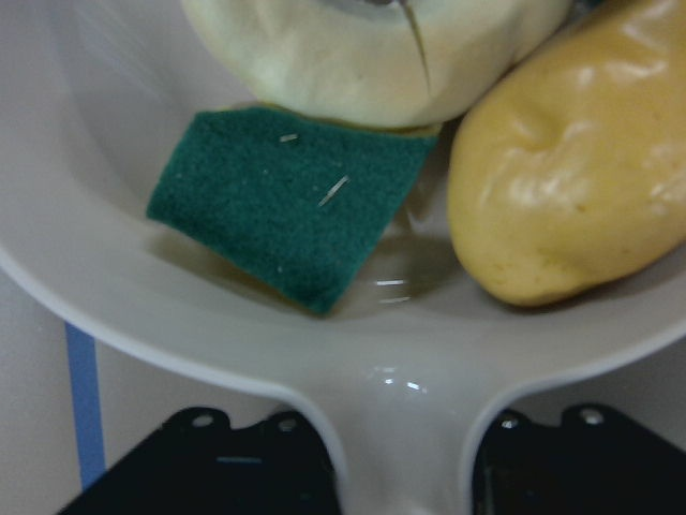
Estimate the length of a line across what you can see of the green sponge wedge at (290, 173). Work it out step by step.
Physical span ≈ 6.3 cm
Edge pixels: (195, 118), (383, 227)
Span in the image = sqrt((383 - 195)^2 + (227 - 118)^2) = 217 px
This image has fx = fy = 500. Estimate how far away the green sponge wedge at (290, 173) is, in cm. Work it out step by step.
Distance from the camera = focal length * physical span / span in the image = 500 * 6.3 / 217 = 14.5 cm
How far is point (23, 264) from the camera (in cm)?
12.5
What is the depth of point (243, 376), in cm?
12.5
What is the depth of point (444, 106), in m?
0.142
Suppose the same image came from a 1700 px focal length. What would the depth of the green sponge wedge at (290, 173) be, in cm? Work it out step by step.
Distance from the camera = focal length * physical span / span in the image = 1700 * 6.3 / 217 = 49.4 cm
